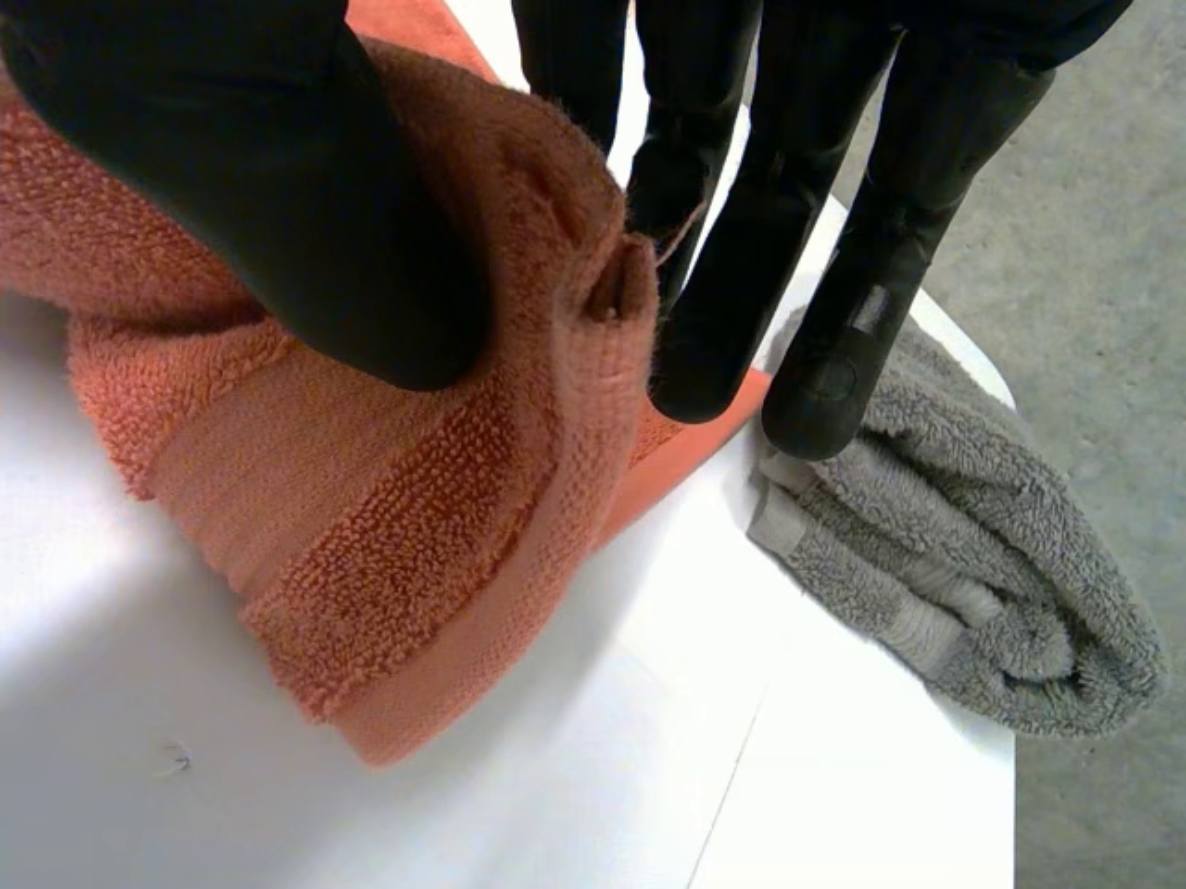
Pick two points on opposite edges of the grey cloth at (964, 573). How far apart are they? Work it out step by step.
Real span ≈ 9.3 cm
Edges: (893, 650), (1058, 474)
Apparent span = √((1058 − 893)² + (650 − 474)²) = 241 px
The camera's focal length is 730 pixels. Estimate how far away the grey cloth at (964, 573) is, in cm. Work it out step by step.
Distance from the camera = focal length × real span / apparent span = 730 × 9.3 / 241 = 28.2 cm
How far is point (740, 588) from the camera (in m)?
0.275
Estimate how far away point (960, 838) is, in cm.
27.0
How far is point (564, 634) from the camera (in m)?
0.219
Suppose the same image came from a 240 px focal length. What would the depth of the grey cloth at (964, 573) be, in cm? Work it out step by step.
Distance from the camera = focal length × real span / apparent span = 240 × 9.3 / 241 = 9.3 cm
